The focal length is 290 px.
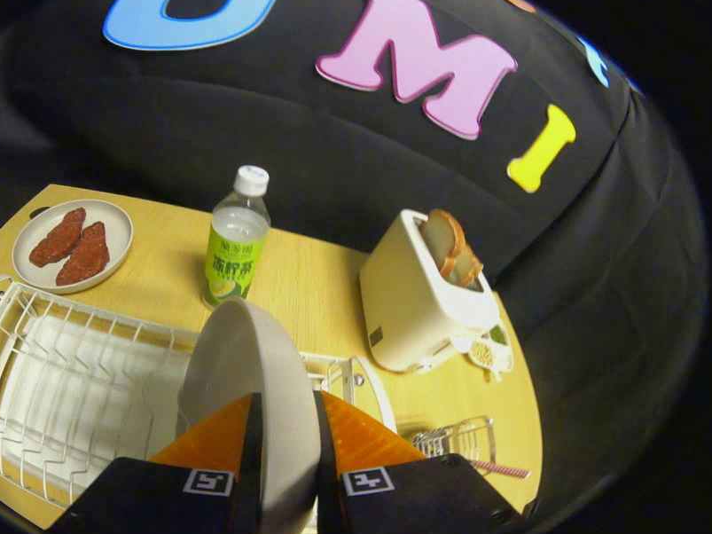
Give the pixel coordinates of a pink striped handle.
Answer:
(501, 469)

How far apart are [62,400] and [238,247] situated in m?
0.26

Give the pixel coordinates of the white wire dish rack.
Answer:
(52, 376)

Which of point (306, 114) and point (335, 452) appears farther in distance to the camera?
point (306, 114)

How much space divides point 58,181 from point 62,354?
1.544 feet

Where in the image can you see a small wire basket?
[457,438]

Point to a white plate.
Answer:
(249,367)

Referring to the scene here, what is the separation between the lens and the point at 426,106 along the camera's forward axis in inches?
17.59

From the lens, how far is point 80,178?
0.35 meters

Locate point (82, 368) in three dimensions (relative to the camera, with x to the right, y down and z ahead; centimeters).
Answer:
(-26.3, 11.6, 17.2)

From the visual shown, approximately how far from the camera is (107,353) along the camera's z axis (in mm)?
200

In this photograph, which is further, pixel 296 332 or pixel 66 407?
pixel 296 332

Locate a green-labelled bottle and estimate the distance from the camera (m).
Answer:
(237, 239), 0.245 m

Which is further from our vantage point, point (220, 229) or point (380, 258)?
point (380, 258)

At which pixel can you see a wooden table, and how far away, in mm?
(310, 282), 437 mm

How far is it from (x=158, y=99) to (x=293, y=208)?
0.35 m

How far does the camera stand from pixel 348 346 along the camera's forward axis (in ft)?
1.25

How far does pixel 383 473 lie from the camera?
64mm

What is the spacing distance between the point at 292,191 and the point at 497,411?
600mm

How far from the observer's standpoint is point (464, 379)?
16.98 inches

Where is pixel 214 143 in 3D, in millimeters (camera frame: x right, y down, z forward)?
(-226, -248, 409)

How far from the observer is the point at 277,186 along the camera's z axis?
20.01 inches

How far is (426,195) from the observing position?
0.61 m
